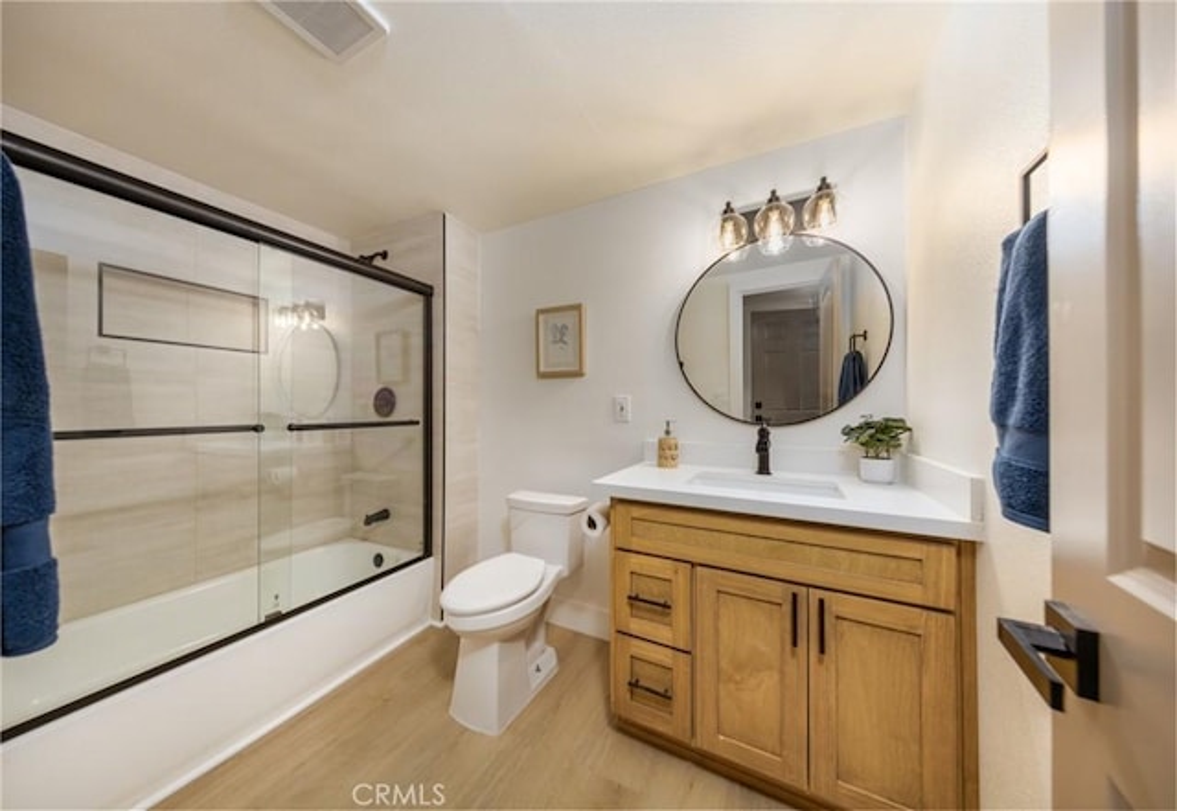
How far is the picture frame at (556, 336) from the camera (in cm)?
206.1
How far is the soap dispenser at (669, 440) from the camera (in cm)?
170.7
